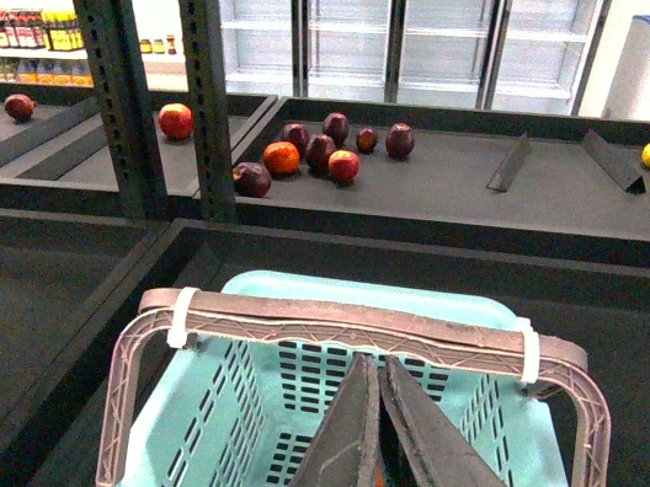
- Please report the distance between the lens and the spot at 260,406. No need to be exact.
- approximately 54 cm
- From the camera, how far is the handle at 342,324? No need to be exact.
- approximately 28 cm
- the depth at the basket at 293,389? No need to be exact.
- approximately 54 cm
